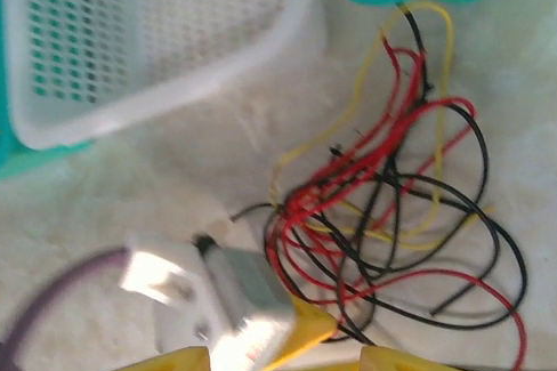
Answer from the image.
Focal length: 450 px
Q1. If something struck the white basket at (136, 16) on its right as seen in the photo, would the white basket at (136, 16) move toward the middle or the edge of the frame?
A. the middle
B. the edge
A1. B

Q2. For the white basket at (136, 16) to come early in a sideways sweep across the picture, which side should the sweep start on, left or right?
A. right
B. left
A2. B

